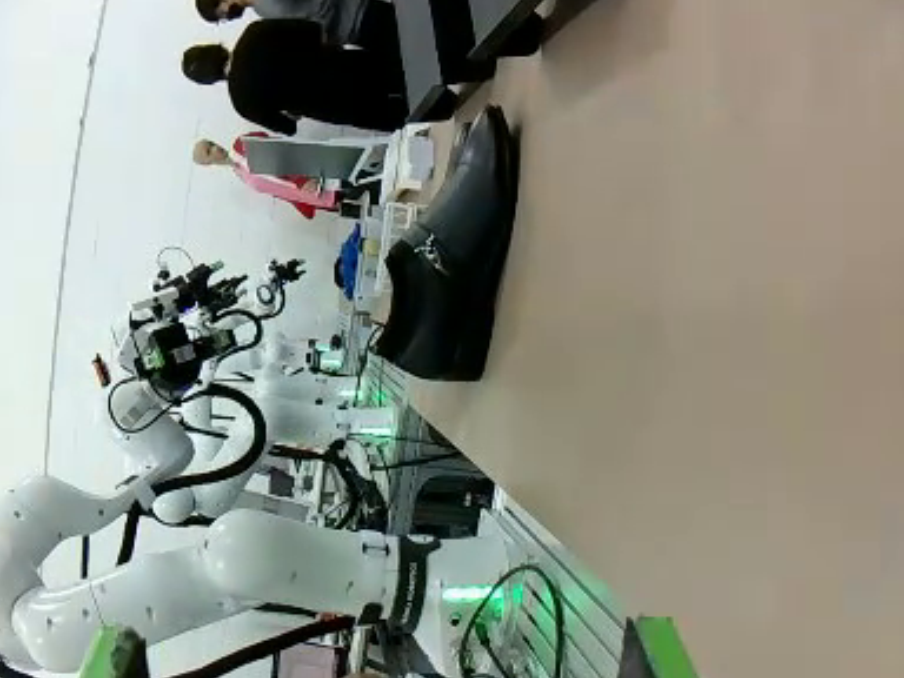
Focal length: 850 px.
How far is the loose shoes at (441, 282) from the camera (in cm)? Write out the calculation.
Actual span ≈ 26.1 cm
Endpoints: (423, 380), (473, 121)
Span in pixels = √((473 - 423)² + (380 - 121)²) = 264 px
Depth = focal length × actual span / span in pixels = 850 × 26.1 / 264 = 84.0 cm
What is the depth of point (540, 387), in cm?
64.4
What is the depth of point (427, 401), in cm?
110.0
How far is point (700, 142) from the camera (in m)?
0.408
